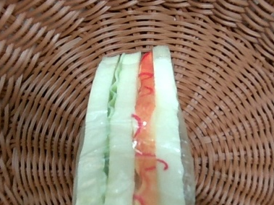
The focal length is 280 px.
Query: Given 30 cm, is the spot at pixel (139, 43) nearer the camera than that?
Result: Yes.
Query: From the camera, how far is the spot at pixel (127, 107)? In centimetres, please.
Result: Around 14.2 cm.
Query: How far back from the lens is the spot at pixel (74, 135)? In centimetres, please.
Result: Close to 21.1 cm.
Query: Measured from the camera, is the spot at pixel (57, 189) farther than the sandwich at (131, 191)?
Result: Yes.
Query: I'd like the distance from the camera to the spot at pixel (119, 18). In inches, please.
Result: About 8.1 in.
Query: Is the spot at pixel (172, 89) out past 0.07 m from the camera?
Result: Yes.
